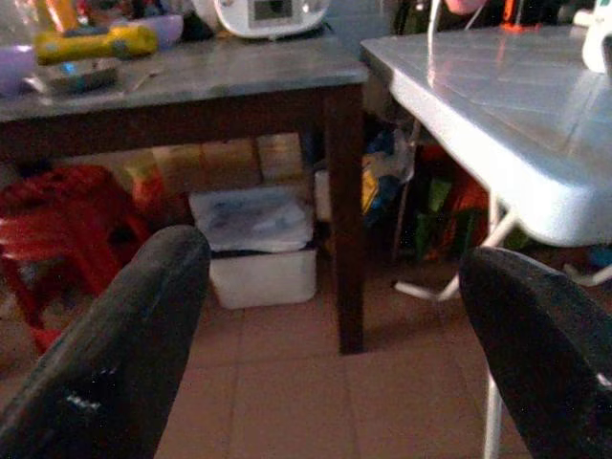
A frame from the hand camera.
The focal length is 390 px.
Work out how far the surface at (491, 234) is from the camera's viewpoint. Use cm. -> About 70.7cm.
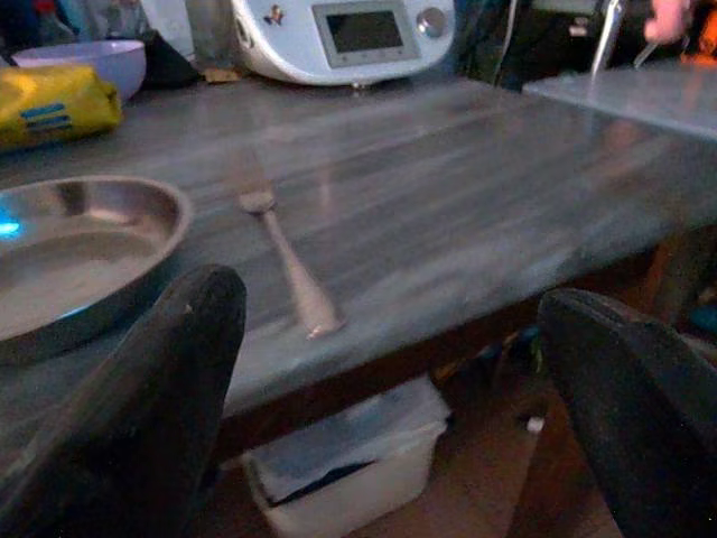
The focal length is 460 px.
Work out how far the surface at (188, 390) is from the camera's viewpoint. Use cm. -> About 7.1cm.
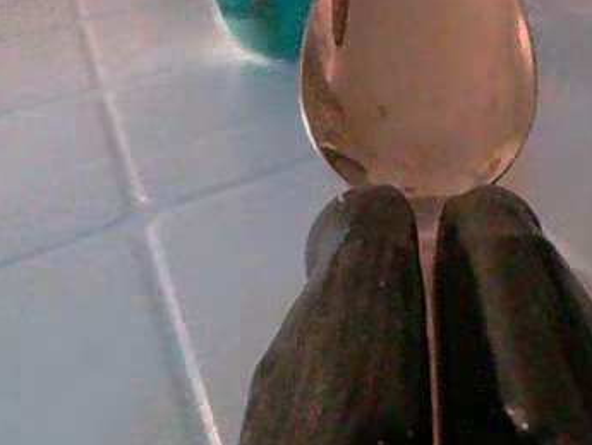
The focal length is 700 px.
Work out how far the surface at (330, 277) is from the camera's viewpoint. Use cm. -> About 7.2cm.
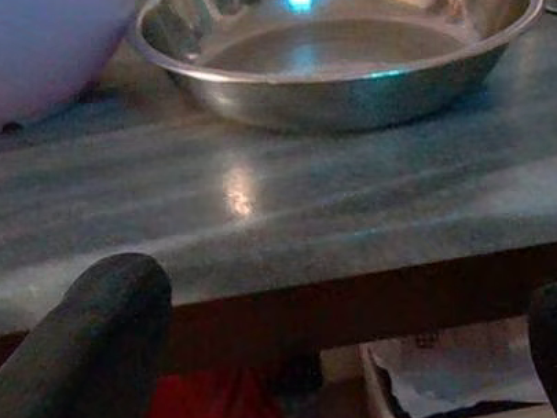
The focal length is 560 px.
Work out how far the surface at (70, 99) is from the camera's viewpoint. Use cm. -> About 22.9cm.
